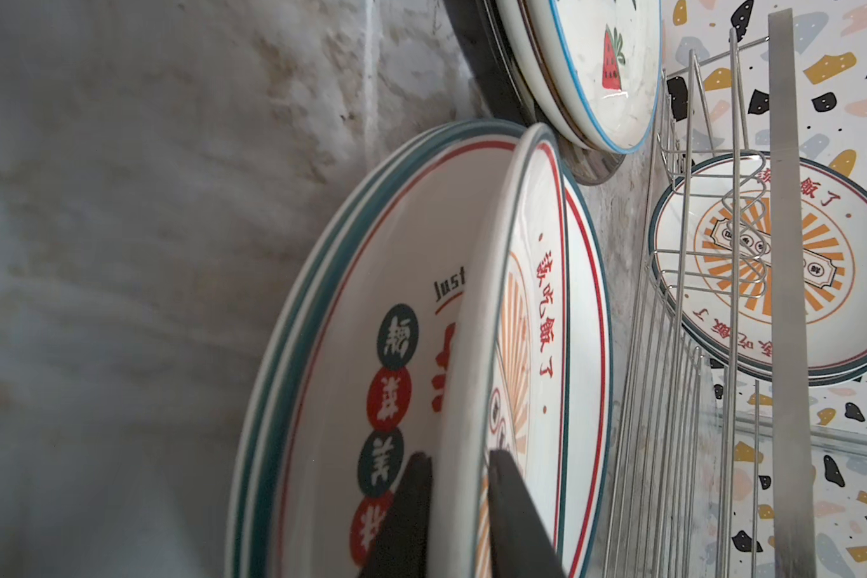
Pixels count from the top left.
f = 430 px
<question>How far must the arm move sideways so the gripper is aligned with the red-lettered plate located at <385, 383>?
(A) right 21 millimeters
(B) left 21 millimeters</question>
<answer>(B) left 21 millimeters</answer>
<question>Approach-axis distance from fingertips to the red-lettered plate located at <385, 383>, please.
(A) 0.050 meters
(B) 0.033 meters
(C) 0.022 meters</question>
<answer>(B) 0.033 meters</answer>
